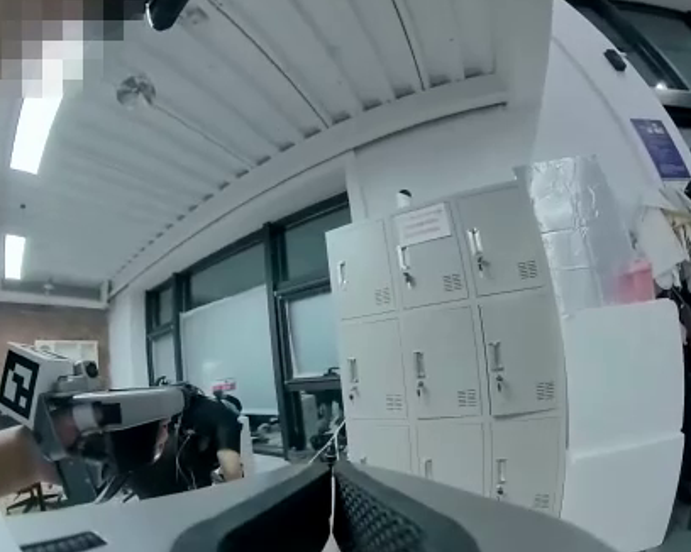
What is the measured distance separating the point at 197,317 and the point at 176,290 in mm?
601

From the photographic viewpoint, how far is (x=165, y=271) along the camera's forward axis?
10.416 ft

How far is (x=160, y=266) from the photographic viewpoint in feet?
9.860

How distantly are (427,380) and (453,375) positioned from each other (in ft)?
0.331

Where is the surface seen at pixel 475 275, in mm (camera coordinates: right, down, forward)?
(496, -17, 946)

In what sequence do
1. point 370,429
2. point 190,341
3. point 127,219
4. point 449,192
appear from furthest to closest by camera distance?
point 190,341 → point 127,219 → point 449,192 → point 370,429

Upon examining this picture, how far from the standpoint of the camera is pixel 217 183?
7.562ft

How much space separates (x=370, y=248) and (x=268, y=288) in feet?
4.784

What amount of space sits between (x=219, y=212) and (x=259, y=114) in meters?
1.069

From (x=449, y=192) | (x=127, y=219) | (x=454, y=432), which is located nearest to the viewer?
(x=454, y=432)

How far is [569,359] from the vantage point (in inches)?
27.77

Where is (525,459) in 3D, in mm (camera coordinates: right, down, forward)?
(685, 633, 678)

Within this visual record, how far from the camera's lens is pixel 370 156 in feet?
6.140

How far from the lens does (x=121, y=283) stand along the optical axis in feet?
10.747

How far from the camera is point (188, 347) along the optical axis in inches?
113.55

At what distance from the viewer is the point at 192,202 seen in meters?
2.444

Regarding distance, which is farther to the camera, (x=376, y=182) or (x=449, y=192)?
(x=376, y=182)

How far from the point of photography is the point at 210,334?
2.729m

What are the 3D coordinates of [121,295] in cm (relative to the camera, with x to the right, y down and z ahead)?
(-369.6, 14.1, 341.9)

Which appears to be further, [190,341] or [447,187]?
[190,341]

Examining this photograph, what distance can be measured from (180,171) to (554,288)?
8.731 ft

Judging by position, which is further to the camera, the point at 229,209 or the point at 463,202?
the point at 229,209

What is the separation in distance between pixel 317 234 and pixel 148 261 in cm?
239.9
